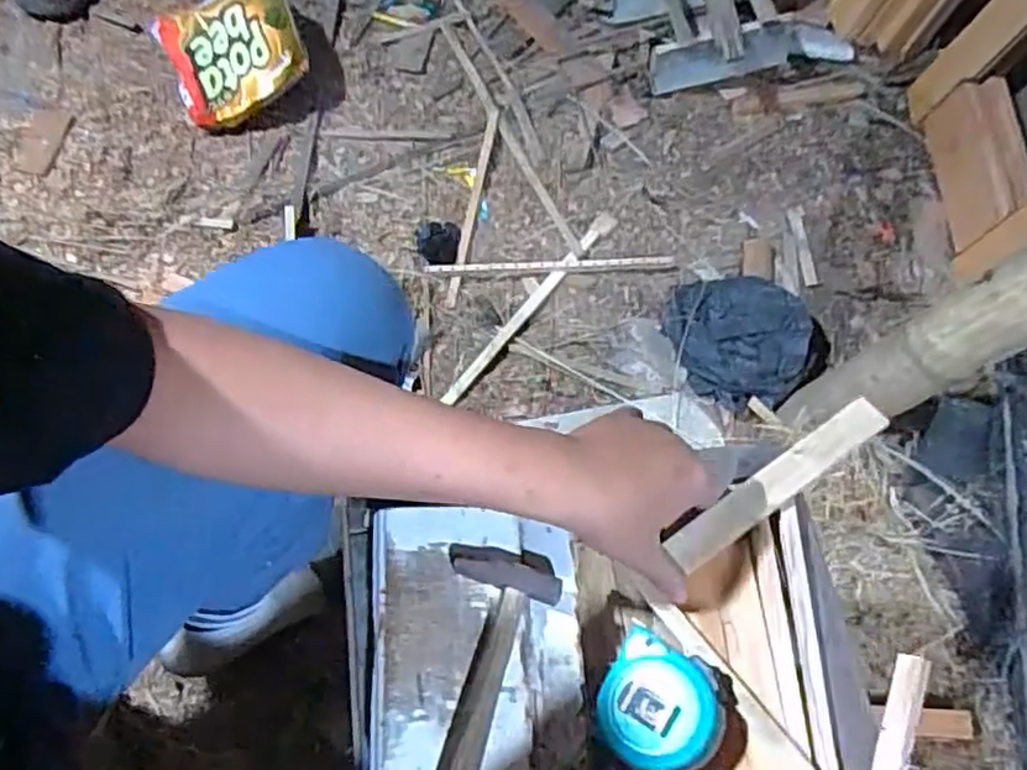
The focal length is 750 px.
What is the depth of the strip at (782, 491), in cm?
53.4
